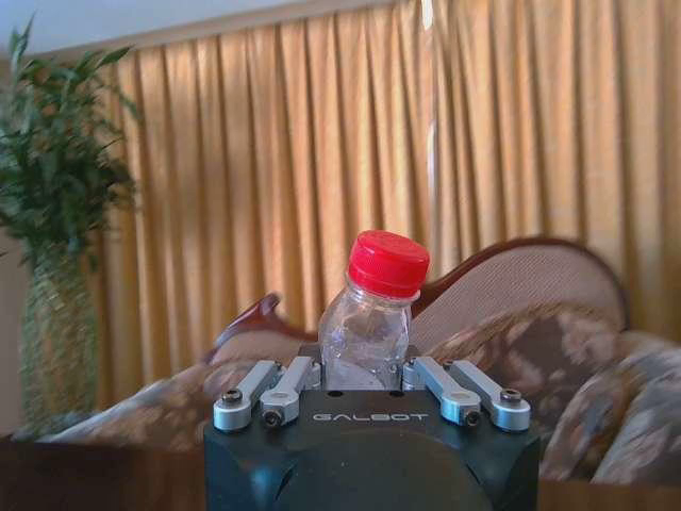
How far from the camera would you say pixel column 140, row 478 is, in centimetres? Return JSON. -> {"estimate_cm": 51.6}
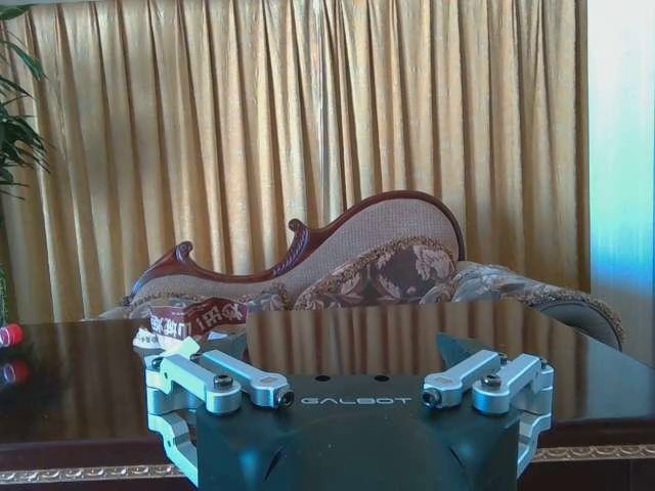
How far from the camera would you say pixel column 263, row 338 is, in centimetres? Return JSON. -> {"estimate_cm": 61.6}
